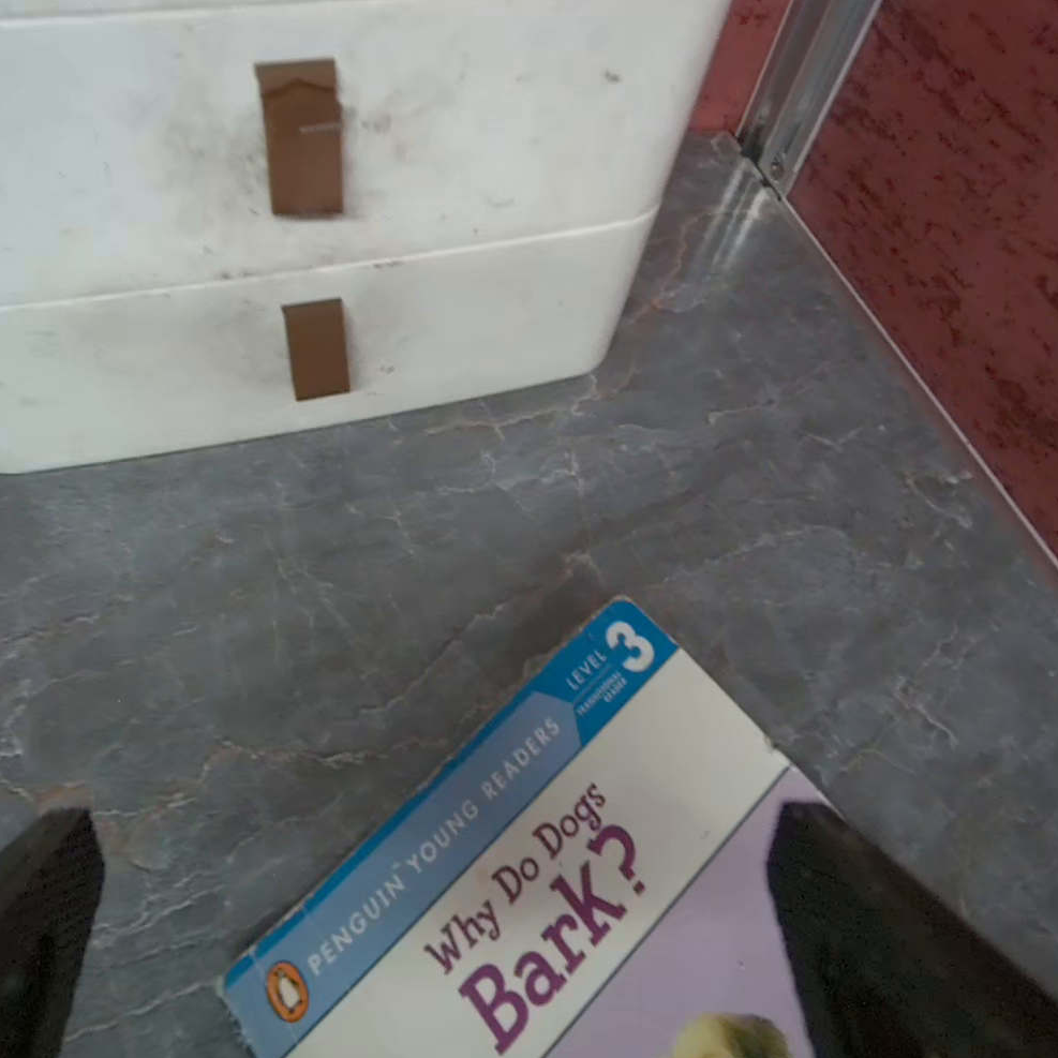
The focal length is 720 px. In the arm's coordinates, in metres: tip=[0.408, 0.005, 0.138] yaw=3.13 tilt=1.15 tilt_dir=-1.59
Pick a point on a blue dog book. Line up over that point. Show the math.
Blue dog book: pixel (520, 903)
Spot straight below the gripper: (415, 962)
Error right in the picture ≈ 0.027 m
Error up in the picture ≈ 0.012 m
Picture right, in the arm's axes = (cos(yaw), sin(yaw)) = (cos(3.13), sin(3.13)) = (-1.000, 0.012)
Picture up, in the arm's axes = (-sin(yaw), cos(yaw)) = (-0.012, -1.000)
Move = error right × picture right + error up × picture up = 0.027 × (-1.000, 0.012) + 0.012 × (-0.012, -1.000) = (-0.027, -0.012) m
New position = tip + move = (0.408, 0.005) + (-0.027, -0.012) = (0.381, -0.007) m
Distance to move = √((-0.027)² + (-0.012)²) = 0.030 m
Lined up before moving (within 0.02 m)? 0.030 ≥ 0.02, so no
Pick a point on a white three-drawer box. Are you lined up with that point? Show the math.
White three-drawer box: pixel (240, 146)
Spot straight below the gripper: (415, 962)
Error right in the picture ≈ -0.053 m
Error up in the picture ≈ 0.160 m
Picture right, in the arm's axes = (cos(yaw), sin(yaw)) = (cos(3.13), sin(3.13)) = (-1.000, 0.012)
Picture up, in the arm's axes = (-sin(yaw), cos(yaw)) = (-0.012, -1.000)
Move = error right × picture right + error up × picture up = -0.053 × (-1.000, 0.012) + 0.160 × (-0.012, -1.000) = (0.051, -0.161) m
New position = tip + move = (0.408, 0.005) + (0.051, -0.161) = (0.459, -0.156) m
Distance to move = √(0.051² + (-0.161)²) = 0.169 m
Lined up (within 0.02 m)? 0.169 ≥ 0.02, so no
